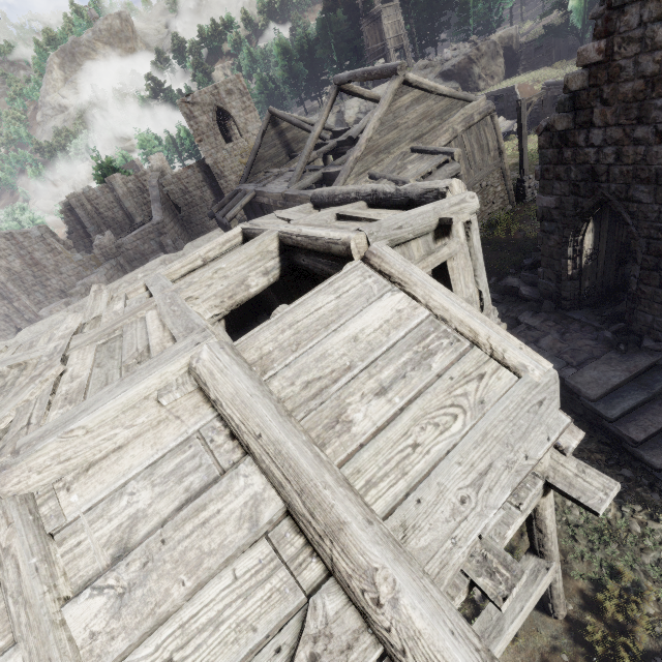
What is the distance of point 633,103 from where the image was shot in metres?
6.88

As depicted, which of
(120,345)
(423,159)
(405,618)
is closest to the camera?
(405,618)

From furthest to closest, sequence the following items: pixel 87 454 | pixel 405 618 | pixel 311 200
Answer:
pixel 311 200 → pixel 87 454 → pixel 405 618

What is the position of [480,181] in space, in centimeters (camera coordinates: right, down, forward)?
(730, -730, 1617)

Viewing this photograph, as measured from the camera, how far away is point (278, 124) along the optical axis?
23.8 metres

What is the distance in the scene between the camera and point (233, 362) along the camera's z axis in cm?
335

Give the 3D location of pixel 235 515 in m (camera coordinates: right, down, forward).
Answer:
(-0.80, 1.54, 2.75)

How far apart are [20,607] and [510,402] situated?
4.40 m

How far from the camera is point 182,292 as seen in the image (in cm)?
562

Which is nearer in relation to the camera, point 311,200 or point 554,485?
point 554,485

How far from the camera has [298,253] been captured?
605cm

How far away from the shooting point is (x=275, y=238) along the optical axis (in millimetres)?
6199

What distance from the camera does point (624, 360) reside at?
9008 mm

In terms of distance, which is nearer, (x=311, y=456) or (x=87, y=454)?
(x=311, y=456)

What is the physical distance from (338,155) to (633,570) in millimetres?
23524

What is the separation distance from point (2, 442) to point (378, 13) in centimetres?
4977

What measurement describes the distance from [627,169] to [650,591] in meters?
9.01

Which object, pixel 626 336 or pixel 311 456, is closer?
pixel 311 456

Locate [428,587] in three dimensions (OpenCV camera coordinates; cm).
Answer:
(68, 179, 232)

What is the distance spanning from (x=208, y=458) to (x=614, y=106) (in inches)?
407

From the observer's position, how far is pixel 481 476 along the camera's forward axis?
2.90 meters

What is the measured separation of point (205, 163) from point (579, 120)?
102 feet

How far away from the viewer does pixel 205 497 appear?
285 cm
